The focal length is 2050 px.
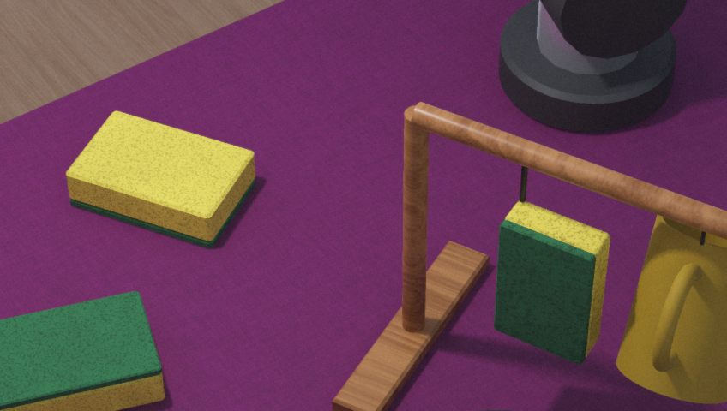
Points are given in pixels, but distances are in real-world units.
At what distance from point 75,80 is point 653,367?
5.551ft

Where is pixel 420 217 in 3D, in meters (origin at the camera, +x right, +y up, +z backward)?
(0.035, -0.007, -1.244)

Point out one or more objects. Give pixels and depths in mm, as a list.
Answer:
- sponge (550,281): 1191 mm

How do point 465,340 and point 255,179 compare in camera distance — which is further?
point 255,179

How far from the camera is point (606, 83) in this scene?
1.454 meters

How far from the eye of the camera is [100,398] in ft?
4.177

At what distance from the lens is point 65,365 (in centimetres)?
127.3

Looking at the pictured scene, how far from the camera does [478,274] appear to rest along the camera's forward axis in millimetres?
1361

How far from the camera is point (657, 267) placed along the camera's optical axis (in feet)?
3.828

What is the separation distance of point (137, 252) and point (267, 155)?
12.7cm

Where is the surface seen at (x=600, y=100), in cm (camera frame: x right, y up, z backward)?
(16.7, 7.4, -144.4)

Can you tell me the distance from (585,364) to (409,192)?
17.8 cm

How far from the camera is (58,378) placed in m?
1.266

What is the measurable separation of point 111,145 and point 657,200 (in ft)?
1.445

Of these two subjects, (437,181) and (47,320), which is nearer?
(47,320)

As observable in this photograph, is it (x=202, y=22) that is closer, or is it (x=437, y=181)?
(x=437, y=181)

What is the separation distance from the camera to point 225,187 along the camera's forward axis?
138.6 centimetres

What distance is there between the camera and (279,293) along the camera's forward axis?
1359 mm
